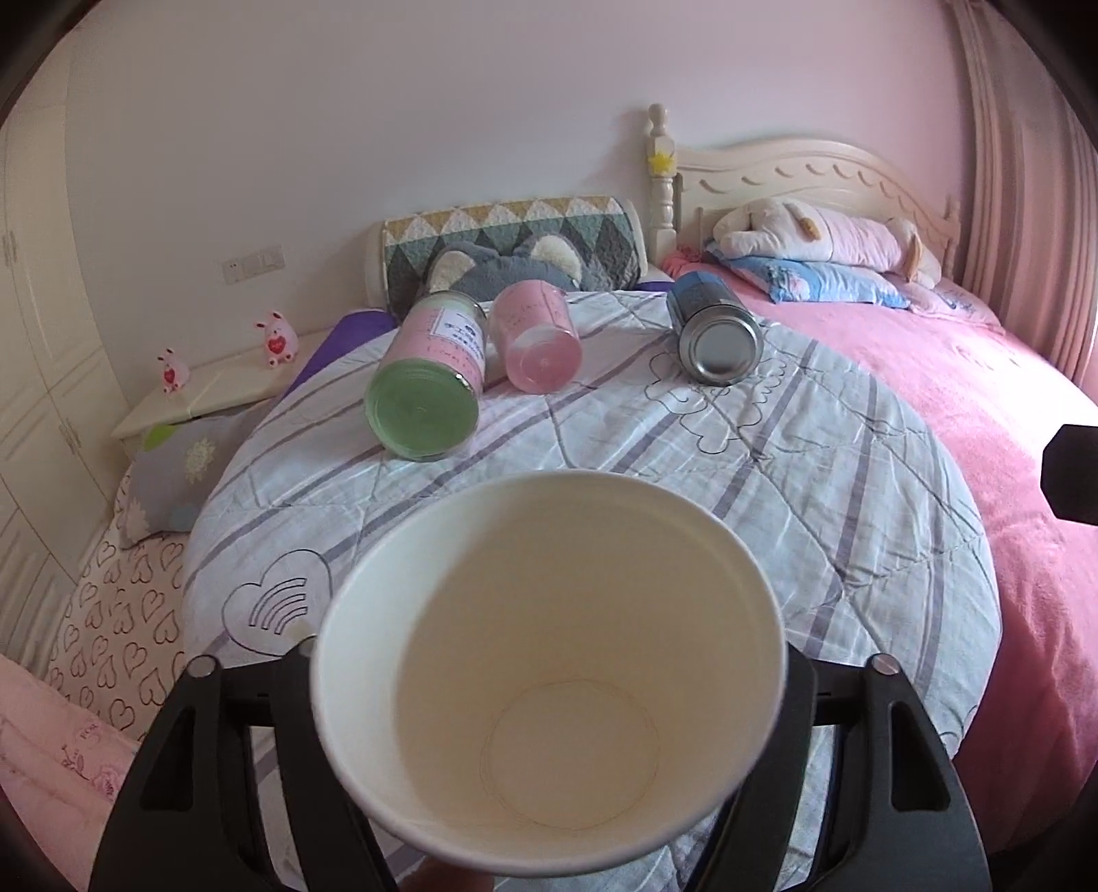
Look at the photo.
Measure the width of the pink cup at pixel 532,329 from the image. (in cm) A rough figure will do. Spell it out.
Five centimetres

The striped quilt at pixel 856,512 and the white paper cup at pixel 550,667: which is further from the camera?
The striped quilt

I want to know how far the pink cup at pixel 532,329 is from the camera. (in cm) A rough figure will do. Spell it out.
Twenty-seven centimetres

